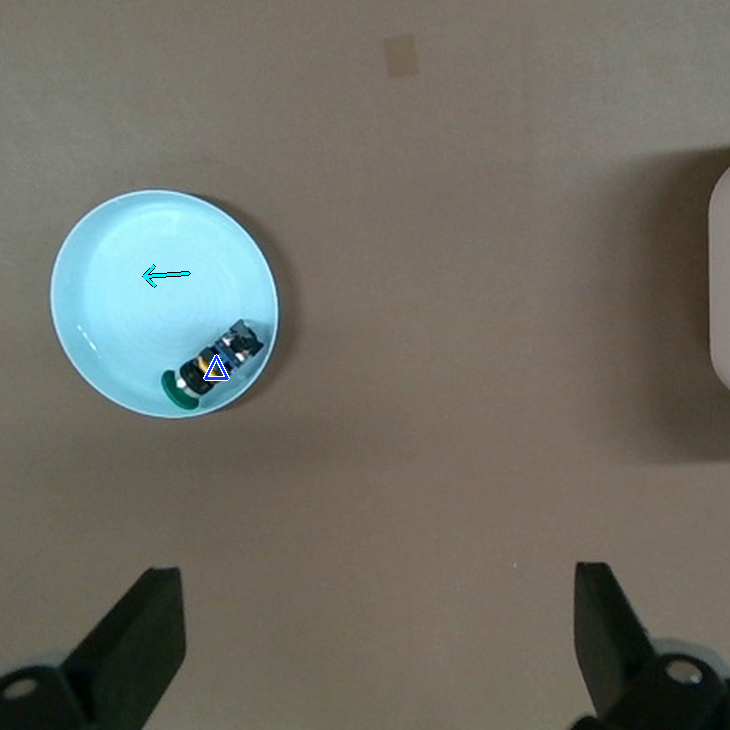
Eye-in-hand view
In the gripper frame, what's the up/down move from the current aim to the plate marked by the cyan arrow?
Up by 7 cm
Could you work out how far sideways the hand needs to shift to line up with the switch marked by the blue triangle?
Left by 15 cm
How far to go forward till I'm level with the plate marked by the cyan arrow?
38 cm
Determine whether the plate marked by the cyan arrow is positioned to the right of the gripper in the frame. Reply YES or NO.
NO
